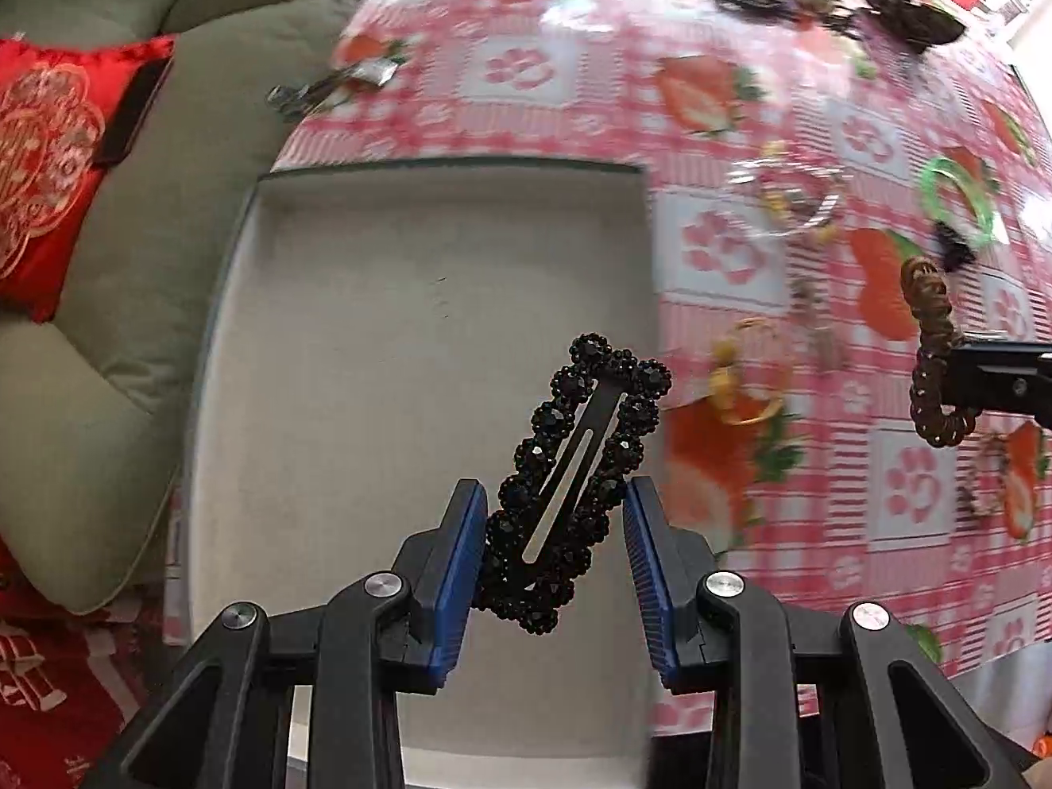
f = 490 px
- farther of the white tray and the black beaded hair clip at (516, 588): The white tray.
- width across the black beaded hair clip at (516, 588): 29 millimeters.
